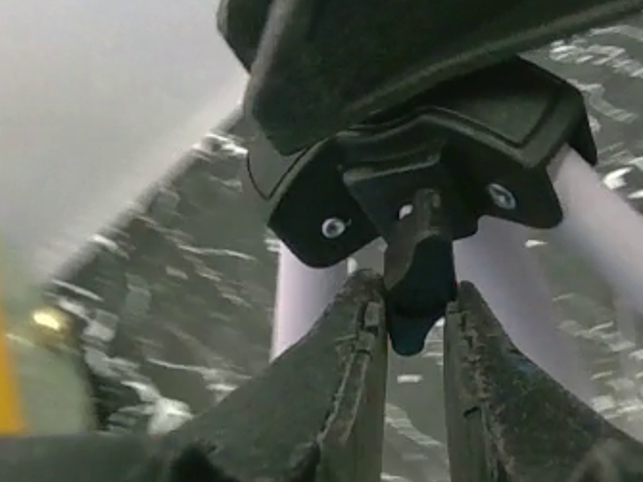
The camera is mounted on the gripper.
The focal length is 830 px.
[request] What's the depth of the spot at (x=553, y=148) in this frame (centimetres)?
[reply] 12.4 centimetres
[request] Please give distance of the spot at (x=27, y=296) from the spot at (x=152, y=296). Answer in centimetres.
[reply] 7.7 centimetres
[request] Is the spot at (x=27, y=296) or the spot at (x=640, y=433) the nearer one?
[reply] the spot at (x=640, y=433)
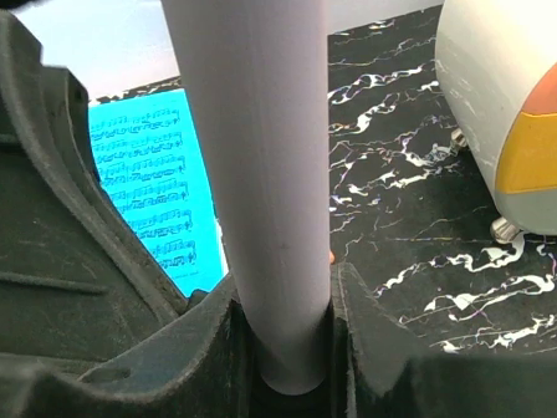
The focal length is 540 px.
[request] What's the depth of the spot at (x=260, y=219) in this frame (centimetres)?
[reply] 8.3 centimetres
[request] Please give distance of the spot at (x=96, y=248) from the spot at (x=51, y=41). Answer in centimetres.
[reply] 55.2 centimetres
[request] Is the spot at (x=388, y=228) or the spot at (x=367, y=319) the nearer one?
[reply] the spot at (x=367, y=319)
